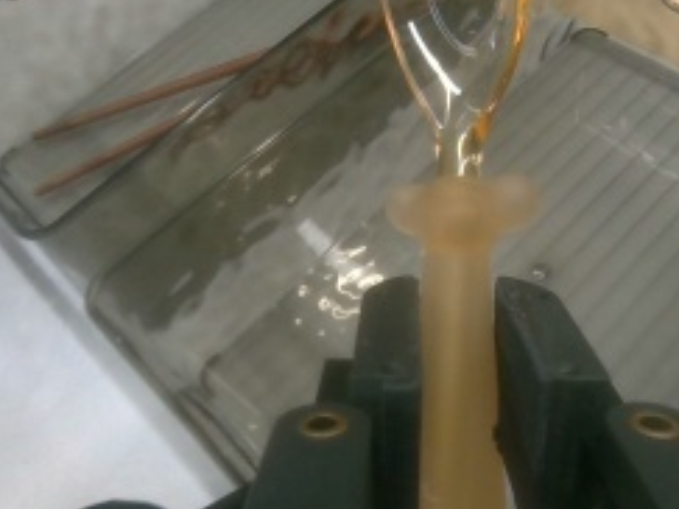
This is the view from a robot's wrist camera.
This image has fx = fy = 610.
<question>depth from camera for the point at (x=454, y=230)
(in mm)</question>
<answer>80 millimeters.</answer>
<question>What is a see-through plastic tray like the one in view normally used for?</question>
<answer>Holding or organizing items</answer>
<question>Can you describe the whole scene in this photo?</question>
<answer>A dark two-fingered gripper grips the translucent tan handle of an object whose far end is clear with amber edges. Behind it is a see-through grey plastic tray with a ridged section and shiny highlights. Two thin reddish-brown rods, leading to a wavy or coiled part, lie along one side of the tray.</answer>
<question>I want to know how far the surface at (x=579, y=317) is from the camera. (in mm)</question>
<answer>229 millimeters.</answer>
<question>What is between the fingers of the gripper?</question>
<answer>A translucent tan handle</answer>
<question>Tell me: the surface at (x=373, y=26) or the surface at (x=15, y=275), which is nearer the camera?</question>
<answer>The surface at (x=373, y=26).</answer>
